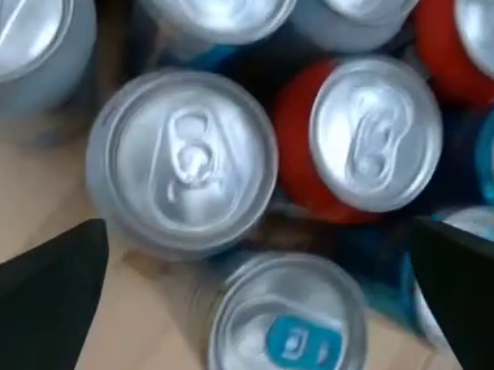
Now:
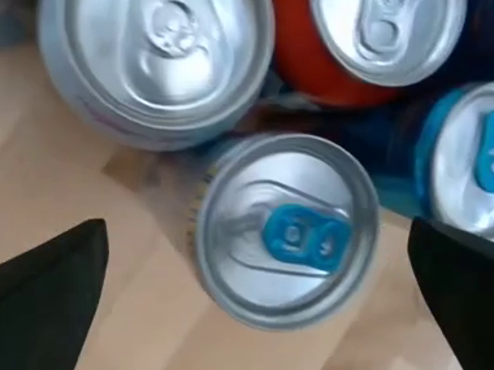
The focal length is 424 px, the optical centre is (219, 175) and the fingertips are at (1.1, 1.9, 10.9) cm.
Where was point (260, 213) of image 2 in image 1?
[264, 324]
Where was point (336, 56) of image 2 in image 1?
[330, 185]
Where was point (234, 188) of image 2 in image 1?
[243, 301]
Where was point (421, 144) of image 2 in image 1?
[407, 260]
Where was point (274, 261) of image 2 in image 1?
[276, 367]
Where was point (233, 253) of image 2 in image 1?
[240, 359]
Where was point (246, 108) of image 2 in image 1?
[252, 227]
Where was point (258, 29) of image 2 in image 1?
[265, 165]
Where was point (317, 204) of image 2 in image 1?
[314, 317]
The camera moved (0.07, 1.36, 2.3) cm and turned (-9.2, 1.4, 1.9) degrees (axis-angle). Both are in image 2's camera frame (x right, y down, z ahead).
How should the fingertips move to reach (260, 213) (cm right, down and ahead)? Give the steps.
In image 1: (264, 324)
Lens distortion: small
With the camera's turn undone = (264, 324) rotated by (9.2, -1.4, -1.9) degrees = (255, 249)
Shift in y = 249 - 213 = 36 px
Pixels from centre = 249 - 175 = 74 px
Depth = (focal length * move down - pixels from centre * move ahead) / shift = (424 * 1.36 - 74 * 2.3) / 36 = (576.64 - 170.2) / 36 = 406.44 / 36 = 11.3 cm
Right of the camera = (x - centre x) * depth / focal length = (260 - 219) * 11.3 / 424 = 1.1 cm
Down from the camera = (y - centre y) * depth / focal length = (213 - 175) * 11.3 / 424 = 1.0 cm
Offset = (right, down, depth) - fingertips = (1.1, 1.0, 11.3) - (1.1, 1.9, 10.9) = (0.0, -0.9, 0.4) cm
Would closing now pinch that exact spot? maybe
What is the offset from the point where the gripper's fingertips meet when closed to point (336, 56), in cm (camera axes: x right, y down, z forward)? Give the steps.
In image 1: (330, 185)
Lens distortion: small
With the camera's turn undone = (330, 185) rotated by (9.2, -1.4, -1.9) degrees = (319, 113)
Shift in y = 113 - 56 = 57 px
Pixels from centre = 113 - 175 = -62 px
Depth = (focal length * move down - pixels from centre * move ahead) / shift = (424 * 1.36 - (-62) * 2.3) / 57 = (576.64 - (-142.6)) / 57 = 719.24 / 57 = 12.6 cm
Right of the camera = (x - centre x) * depth / focal length = (336 - 219) * 12.6 / 424 = 3.5 cm
Down from the camera = (y - centre y) * depth / focal length = (56 - 175) * 12.6 / 424 = -3.5 cm
Offset = (right, down, depth) - fingertips = (3.5, -3.5, 12.6) - (1.1, 1.9, 10.9) = (2.4, -5.4, 1.7) cm
Would closing now pinch that exact spot? no
